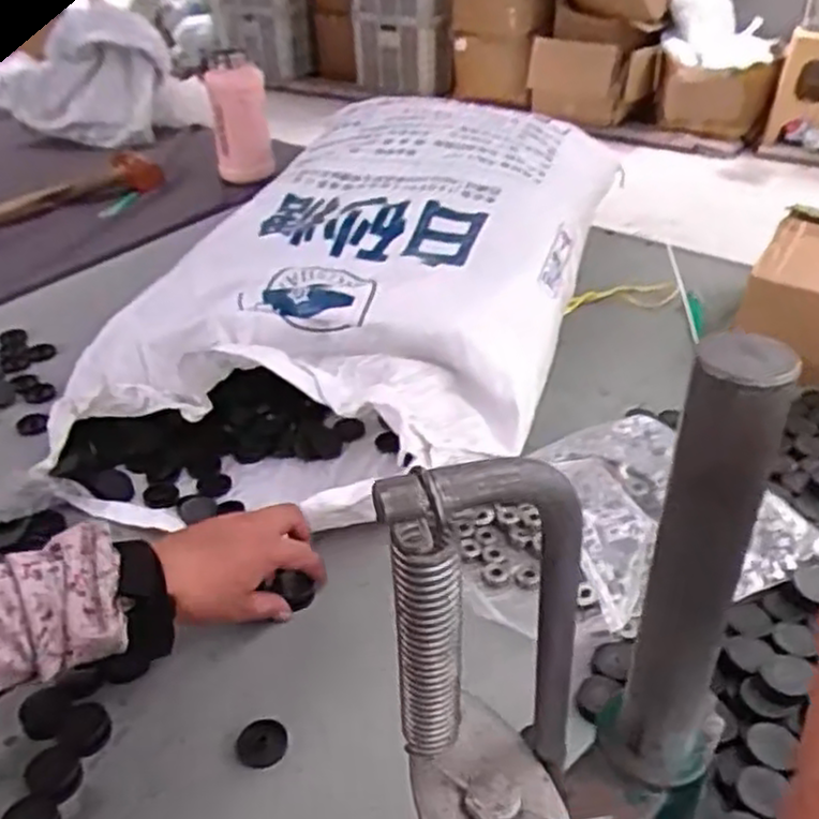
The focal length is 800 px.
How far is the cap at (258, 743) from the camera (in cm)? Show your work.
Edge pixels: (235, 743), (288, 743)
Actual size ≈ 3.6 cm
Size in the image = 288 − 235 = 53 px
Depth = focal length × actual size / size in the image = 800 × 3.6 / 53 = 54.3 cm
